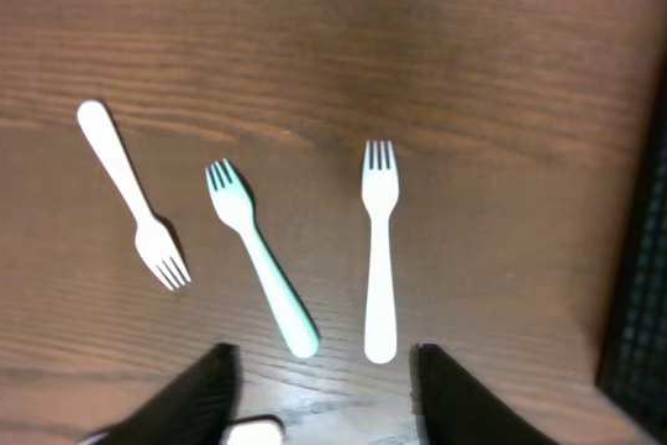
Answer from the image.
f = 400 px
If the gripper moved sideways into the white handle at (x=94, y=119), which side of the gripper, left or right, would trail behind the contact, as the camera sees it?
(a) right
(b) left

(a)

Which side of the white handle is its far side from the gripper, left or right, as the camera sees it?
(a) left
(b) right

(a)

